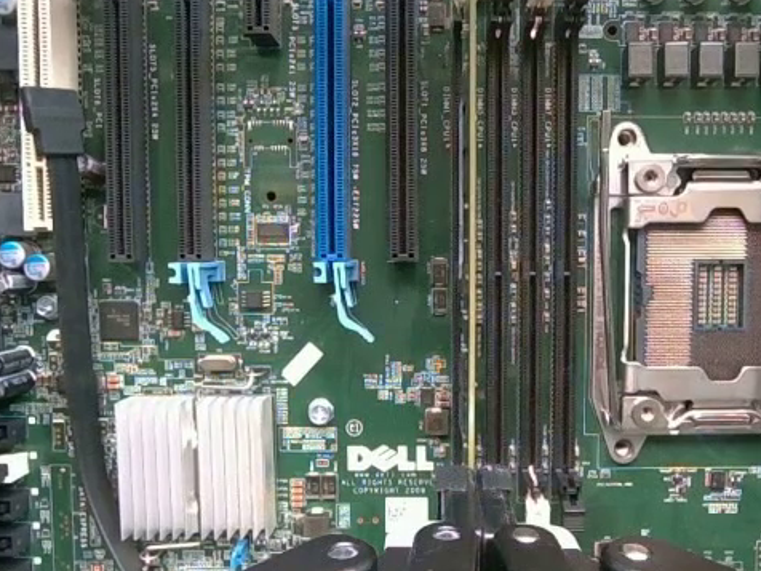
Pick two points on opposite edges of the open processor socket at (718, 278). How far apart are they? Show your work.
Physical size ≈ 8.4 cm
Endpoints: (718, 155), (718, 432)
Apparent size = 432 - 155 = 277 px
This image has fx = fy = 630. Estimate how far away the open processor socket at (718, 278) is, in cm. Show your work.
Distance from the camera = focal length × physical size / apparent size = 630 × 8.4 / 277 = 19.1 cm
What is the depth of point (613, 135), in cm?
19.2
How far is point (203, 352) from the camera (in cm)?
19.5
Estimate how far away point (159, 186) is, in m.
0.192
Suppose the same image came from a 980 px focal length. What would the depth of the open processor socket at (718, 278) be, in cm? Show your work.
Distance from the camera = focal length × physical size / apparent size = 980 × 8.4 / 277 = 29.7 cm
